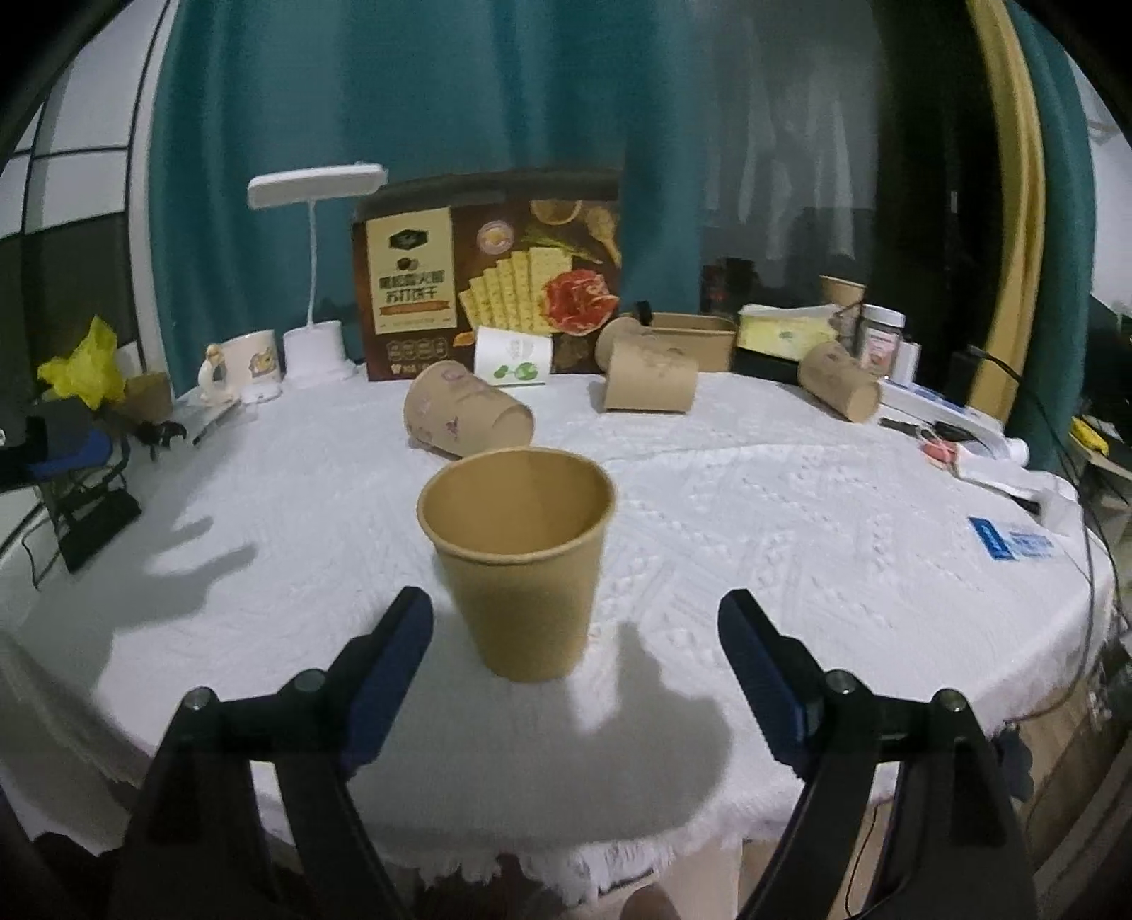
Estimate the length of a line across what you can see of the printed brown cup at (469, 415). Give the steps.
Actual span ≈ 6.1 cm
Edges: (445, 453), (489, 385)
Span in pixels = √((489 - 445)² + (453 - 385)²) = 81 px
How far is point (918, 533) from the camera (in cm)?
23.4
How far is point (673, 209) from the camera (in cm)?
49.4
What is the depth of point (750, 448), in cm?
34.2
